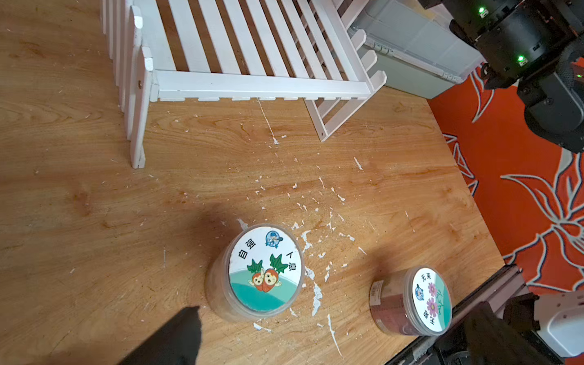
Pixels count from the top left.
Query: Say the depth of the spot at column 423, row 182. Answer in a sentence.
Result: The camera is separated from the spot at column 423, row 182 by 23.5 inches.
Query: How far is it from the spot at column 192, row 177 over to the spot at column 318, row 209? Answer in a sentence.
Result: The segment joining the spot at column 192, row 177 and the spot at column 318, row 209 has a length of 7.4 inches.
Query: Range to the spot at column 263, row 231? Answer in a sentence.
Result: The spot at column 263, row 231 has a depth from the camera of 11.6 inches.
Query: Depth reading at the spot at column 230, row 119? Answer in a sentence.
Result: The spot at column 230, row 119 appears at a camera distance of 16.9 inches.
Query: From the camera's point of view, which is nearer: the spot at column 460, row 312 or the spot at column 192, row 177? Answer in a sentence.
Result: Of the spot at column 460, row 312 and the spot at column 192, row 177, the shallower in depth is the spot at column 192, row 177.
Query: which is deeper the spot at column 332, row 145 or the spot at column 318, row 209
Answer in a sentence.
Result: Seen from the camera, of the spot at column 332, row 145 and the spot at column 318, row 209 the further one is the spot at column 332, row 145.
